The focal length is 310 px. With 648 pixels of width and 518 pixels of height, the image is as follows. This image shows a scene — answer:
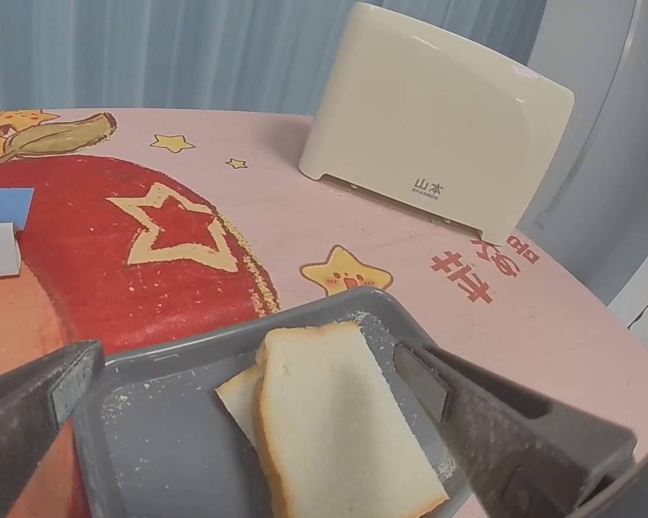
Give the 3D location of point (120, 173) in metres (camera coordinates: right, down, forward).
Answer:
(-0.147, -0.060, 0.189)

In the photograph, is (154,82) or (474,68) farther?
(154,82)

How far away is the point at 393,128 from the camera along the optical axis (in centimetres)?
24.7

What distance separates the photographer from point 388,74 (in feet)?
0.722

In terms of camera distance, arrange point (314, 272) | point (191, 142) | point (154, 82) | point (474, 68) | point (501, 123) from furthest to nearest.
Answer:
1. point (154, 82)
2. point (191, 142)
3. point (501, 123)
4. point (474, 68)
5. point (314, 272)

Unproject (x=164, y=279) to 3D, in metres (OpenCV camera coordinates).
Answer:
(-0.079, 0.013, 0.144)

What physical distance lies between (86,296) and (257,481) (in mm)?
106

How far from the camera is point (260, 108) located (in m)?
0.928

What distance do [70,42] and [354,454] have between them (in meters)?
0.856

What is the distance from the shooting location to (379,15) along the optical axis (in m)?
0.196

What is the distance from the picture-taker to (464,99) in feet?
0.744

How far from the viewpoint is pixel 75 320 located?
10.8 cm

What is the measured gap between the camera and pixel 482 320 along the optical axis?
0.217 meters

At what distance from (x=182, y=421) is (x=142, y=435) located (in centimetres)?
1.5

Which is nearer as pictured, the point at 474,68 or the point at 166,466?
the point at 166,466

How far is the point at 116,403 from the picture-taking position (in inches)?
3.57

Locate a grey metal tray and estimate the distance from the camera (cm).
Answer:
(167, 453), 9.0 cm

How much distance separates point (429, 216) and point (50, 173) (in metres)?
0.331
